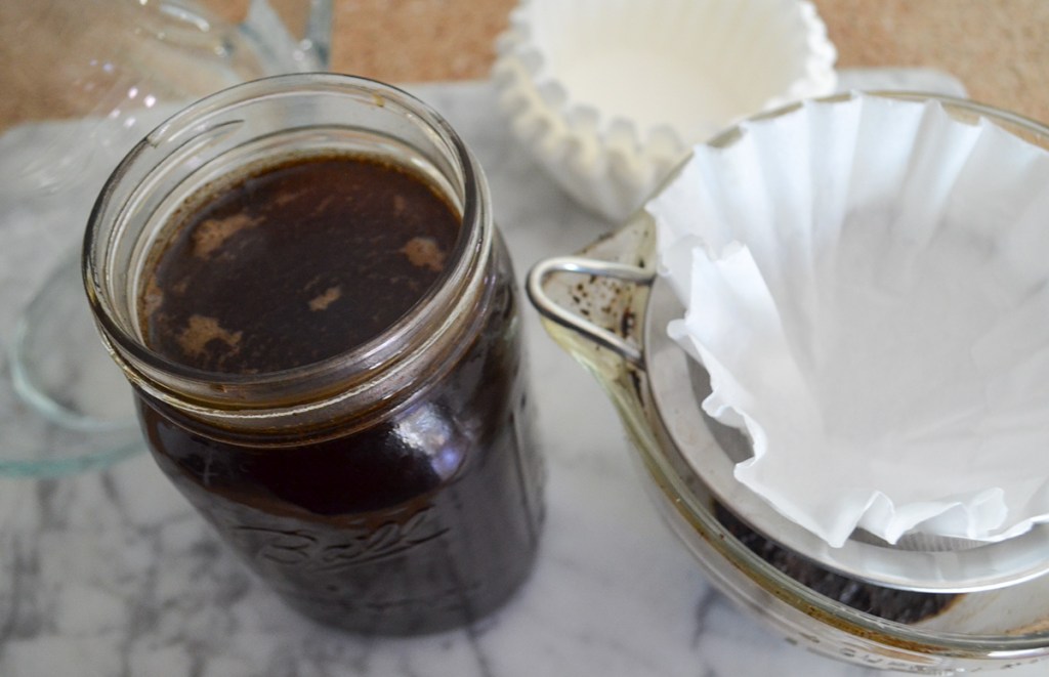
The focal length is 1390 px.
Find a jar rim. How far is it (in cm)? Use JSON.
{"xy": [311, 372], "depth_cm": 26.7}
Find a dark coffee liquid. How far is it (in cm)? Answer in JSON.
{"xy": [386, 471], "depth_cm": 29.2}
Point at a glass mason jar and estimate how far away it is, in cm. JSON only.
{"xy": [351, 422], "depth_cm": 28.3}
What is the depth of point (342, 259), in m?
0.31
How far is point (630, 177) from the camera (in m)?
0.41
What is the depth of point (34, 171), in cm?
43.5
